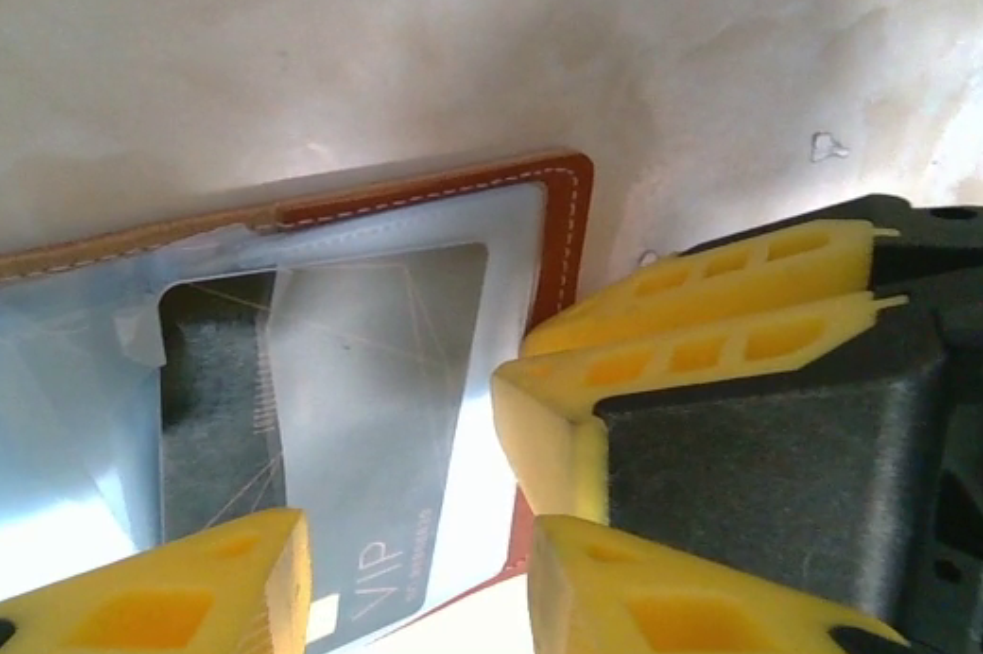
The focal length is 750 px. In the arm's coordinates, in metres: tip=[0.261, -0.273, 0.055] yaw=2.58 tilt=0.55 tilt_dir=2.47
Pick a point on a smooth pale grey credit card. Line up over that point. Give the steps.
Smooth pale grey credit card: pixel (316, 378)
Spot straight below the gripper: (311, 403)
Offset right in the image ≈ 0.001 m
Offset up in the image ≈ 0.004 m
Image right, in the arm's axes = (cos(yaw), sin(yaw)) = (cos(2.58), sin(2.58)) = (-0.846, 0.533)
Image up, in the arm's axes = (-sin(yaw), cos(yaw)) = (-0.533, -0.846)
Move = offset right × image right + offset up × image up = 0.001 × (-0.846, 0.533) + 0.004 × (-0.533, -0.846) = (-0.003, -0.003) m
Target = tip + move = (0.261, -0.273) + (-0.003, -0.003) = (0.258, -0.276) m
Length of the move = √((-0.003)² + (-0.003)²) = 0.004 m
Lined up before moving (within 0.02 m)? 0.004 < 0.02, so yes
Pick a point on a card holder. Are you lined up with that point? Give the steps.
Card holder: pixel (31, 420)
Spot straight below the gripper: (311, 403)
Offset right in the image ≈ -0.039 m
Offset up in the image ≈ 0.011 m (measured parallel to the ground, though from here the point appears below the landing spot)
Image right, in the arm's axes = (cos(yaw), sin(yaw)) = (cos(2.58), sin(2.58)) = (-0.846, 0.533)
Image up, in the arm's axes = (-sin(yaw), cos(yaw)) = (-0.533, -0.846)
Move = offset right × image right + offset up × image up = -0.039 × (-0.846, 0.533) + 0.011 × (-0.533, -0.846) = (0.027, -0.030) m
Target = tip + move = (0.261, -0.273) + (0.027, -0.030) = (0.288, -0.303) m
Length of the move = √(0.027² + (-0.030)²) = 0.040 m
Lined up (within 0.02 m)? 0.040 ≥ 0.02, so no
